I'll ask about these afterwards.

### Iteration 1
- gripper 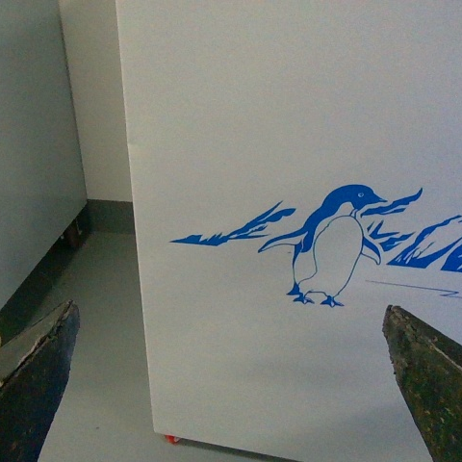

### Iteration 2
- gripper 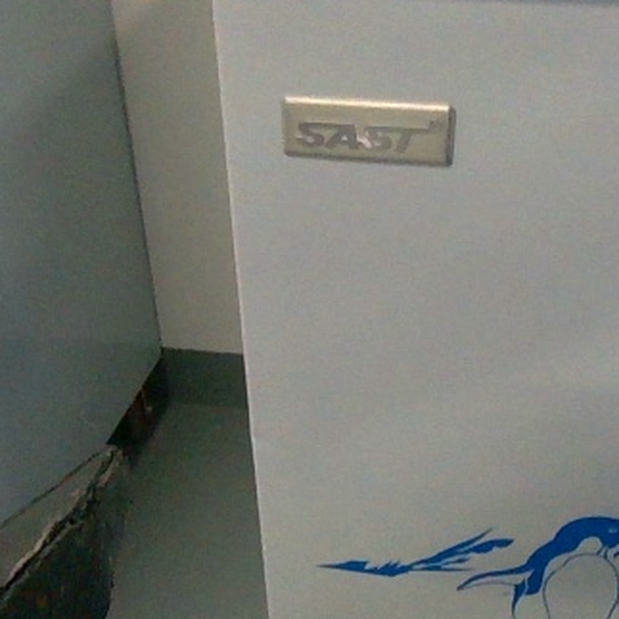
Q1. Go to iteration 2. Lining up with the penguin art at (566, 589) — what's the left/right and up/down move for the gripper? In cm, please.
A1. 10.5 centimetres to the right, 27.5 centimetres down.

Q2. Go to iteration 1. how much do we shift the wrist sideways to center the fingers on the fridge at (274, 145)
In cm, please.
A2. 5.6 centimetres to the right.

